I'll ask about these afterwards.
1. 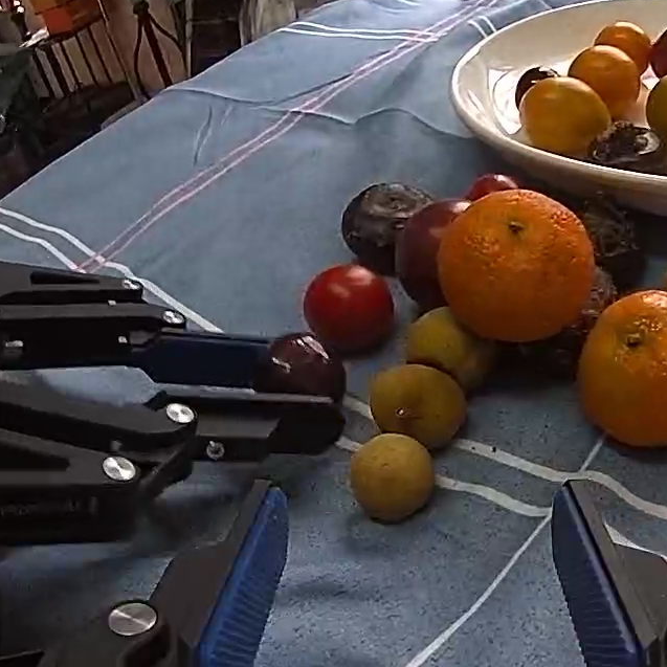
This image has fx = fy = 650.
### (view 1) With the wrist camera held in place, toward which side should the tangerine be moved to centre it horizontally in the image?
Left

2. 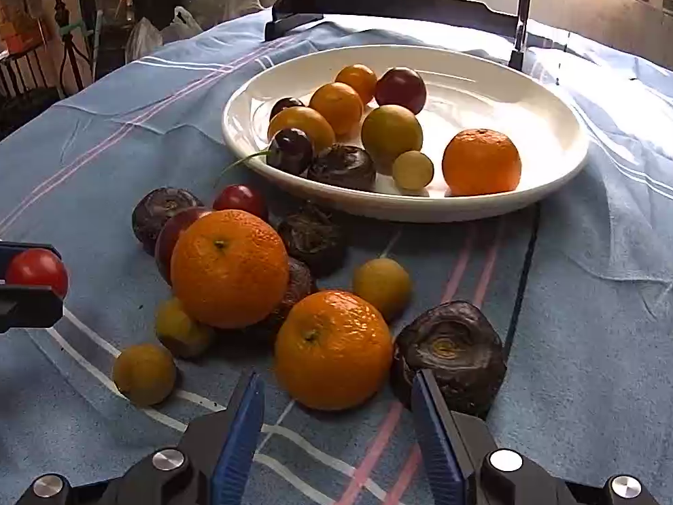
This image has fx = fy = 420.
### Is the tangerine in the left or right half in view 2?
Left

